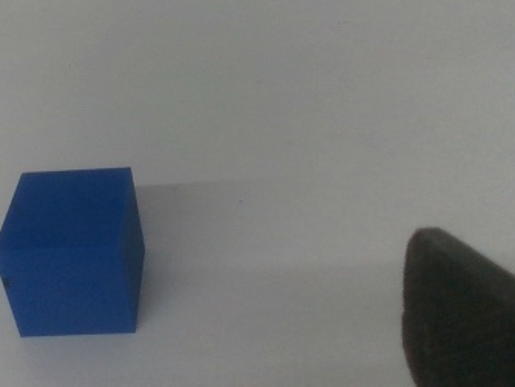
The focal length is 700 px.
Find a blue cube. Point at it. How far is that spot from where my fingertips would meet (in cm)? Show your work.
Where the fingertips would meet: at (199, 291), depth: about 11.9 cm
Blue cube: at (71, 245), depth: about 25.1 cm
Ahead = object depth - fingertip depth = 25.1 - 11.9 = 13.2 cm
Right of the fingertips: about -4.2 cm
Down from the fingertips: about 1.8 cm
Straight-line distance = sqrt(ahead^2 + right^2 + down^2) = sqrt(13.2^2 + (-4.2)^2 + 1.8^2) = 14.0 cm
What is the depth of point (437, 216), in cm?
32.4
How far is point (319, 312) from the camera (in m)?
0.283
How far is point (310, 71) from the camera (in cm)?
44.7
